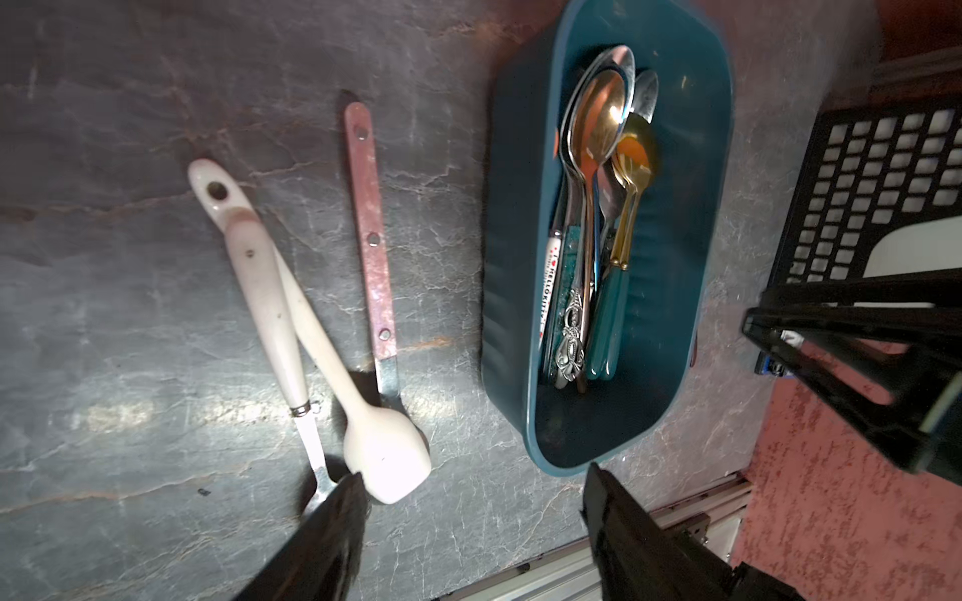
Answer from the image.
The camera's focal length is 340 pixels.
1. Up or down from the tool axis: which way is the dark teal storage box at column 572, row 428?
It's down in the gripper's frame.
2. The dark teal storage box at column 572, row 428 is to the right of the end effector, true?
yes
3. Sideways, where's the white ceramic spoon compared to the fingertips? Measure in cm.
Approximately 4.7cm to the left.
